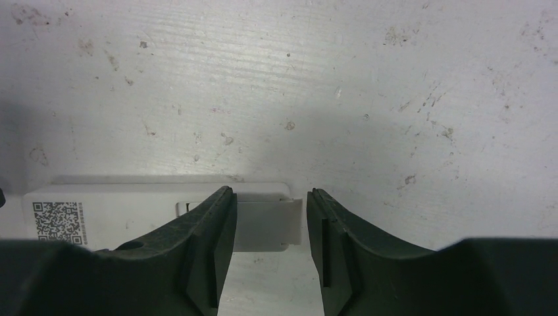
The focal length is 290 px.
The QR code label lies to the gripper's left.
